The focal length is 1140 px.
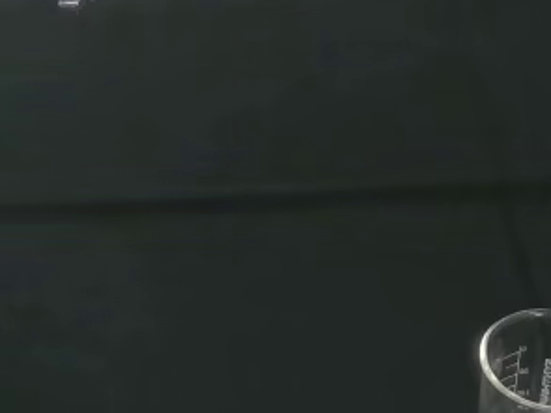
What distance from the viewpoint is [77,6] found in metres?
1.024

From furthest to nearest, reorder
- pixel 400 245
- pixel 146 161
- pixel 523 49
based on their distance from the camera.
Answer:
pixel 523 49, pixel 146 161, pixel 400 245

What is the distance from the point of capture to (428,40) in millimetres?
958

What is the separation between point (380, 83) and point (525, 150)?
13.9cm

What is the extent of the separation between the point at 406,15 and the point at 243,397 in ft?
1.473

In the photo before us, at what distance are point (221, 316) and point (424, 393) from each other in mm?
139

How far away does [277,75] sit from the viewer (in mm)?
923

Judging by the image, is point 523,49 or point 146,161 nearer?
point 146,161

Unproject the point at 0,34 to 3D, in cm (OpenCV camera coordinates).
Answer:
(-23.2, -14.6, 98.8)

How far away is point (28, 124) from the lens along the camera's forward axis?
883 millimetres

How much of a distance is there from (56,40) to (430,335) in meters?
0.457

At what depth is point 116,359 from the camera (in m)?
0.689

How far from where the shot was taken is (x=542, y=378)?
585mm

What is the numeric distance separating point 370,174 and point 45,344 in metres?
0.262

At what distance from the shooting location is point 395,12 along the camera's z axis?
3.266 feet

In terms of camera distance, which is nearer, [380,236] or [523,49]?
[380,236]

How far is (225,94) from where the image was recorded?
0.907 metres

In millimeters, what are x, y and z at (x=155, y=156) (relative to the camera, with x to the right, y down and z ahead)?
(-88, -37, 847)

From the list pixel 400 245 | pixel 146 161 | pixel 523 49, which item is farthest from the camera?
pixel 523 49

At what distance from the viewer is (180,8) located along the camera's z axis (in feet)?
3.328

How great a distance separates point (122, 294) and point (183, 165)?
0.138m

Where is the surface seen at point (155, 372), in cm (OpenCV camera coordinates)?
(-7.1, 9.9, 67.8)

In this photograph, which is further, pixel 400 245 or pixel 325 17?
pixel 325 17
